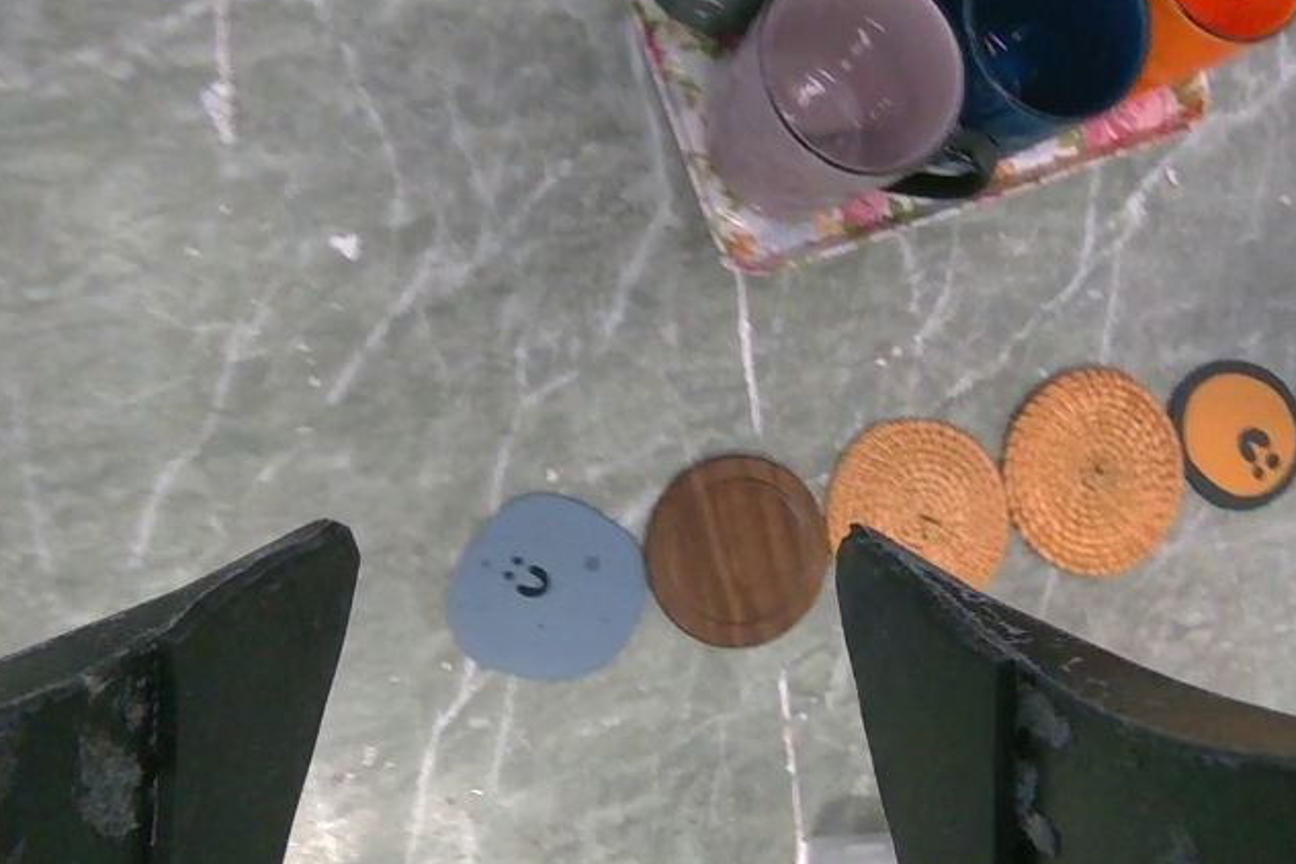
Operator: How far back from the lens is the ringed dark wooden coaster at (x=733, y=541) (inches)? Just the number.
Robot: 16.3
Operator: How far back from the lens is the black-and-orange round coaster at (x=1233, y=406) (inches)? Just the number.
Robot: 19.0
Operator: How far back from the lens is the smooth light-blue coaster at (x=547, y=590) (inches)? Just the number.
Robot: 15.7
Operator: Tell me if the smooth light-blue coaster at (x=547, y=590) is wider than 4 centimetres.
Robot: yes
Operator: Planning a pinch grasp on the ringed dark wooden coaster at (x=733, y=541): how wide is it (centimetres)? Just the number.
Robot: 8.7
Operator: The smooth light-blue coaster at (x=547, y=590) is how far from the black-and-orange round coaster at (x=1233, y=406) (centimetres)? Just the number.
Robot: 39.0
